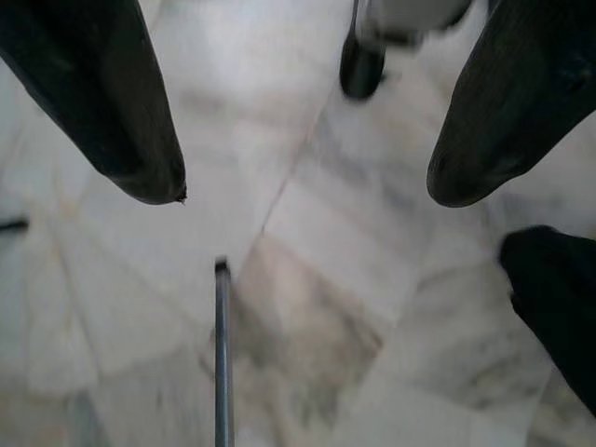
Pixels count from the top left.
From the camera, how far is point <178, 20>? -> Approximately 23.3 in.
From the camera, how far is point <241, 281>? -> Approximately 26.0 in.
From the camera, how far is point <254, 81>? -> Approximately 24.0 in.
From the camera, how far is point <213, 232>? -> Approximately 25.5 in.
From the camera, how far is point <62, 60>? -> Approximately 3.2 in.
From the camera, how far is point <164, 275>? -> Approximately 26.0 in.
